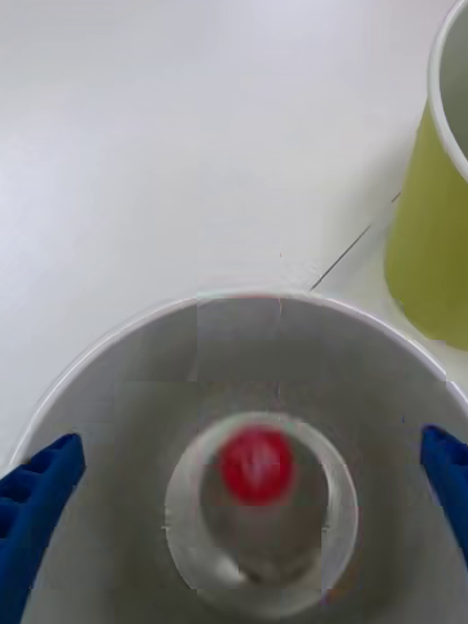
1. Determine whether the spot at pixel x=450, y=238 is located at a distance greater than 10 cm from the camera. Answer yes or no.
Yes
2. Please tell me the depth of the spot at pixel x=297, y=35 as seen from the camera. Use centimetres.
Roughly 56.5 cm
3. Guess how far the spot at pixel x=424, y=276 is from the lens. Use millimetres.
Roughly 354 mm
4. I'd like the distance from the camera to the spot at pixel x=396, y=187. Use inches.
Roughly 19.4 in
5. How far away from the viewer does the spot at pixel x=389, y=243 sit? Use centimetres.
Roughly 42.7 cm
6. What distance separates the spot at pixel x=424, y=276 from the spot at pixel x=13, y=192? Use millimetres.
Roughly 397 mm
